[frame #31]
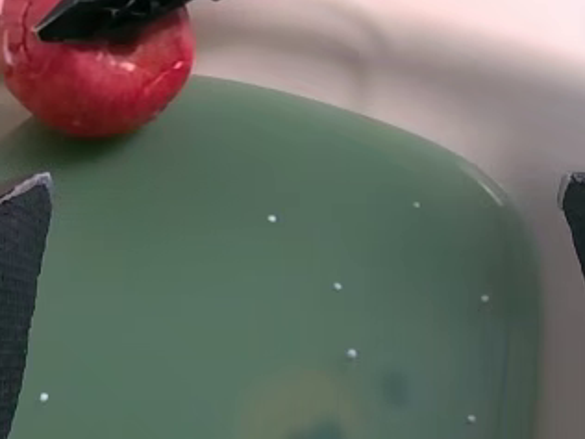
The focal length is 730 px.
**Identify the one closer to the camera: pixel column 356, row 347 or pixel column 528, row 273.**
pixel column 356, row 347

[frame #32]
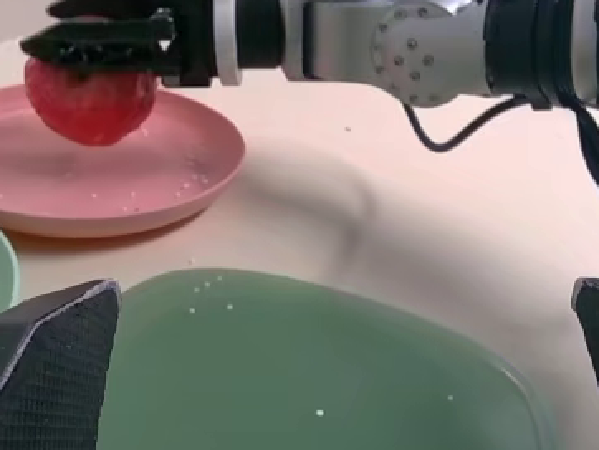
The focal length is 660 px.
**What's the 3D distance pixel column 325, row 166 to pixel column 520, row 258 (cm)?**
15.0

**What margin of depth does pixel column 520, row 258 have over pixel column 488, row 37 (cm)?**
7.2

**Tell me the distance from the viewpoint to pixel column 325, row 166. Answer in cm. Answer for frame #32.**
46.4

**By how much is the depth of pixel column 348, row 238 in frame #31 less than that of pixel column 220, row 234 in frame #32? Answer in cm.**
10.1

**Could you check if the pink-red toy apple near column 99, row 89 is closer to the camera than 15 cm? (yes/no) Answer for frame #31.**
no

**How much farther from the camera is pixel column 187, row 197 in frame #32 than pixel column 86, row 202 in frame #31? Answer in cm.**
13.1

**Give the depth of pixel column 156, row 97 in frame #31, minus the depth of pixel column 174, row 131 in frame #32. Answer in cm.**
-19.7

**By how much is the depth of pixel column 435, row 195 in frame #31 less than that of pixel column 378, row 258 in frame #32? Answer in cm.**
7.3

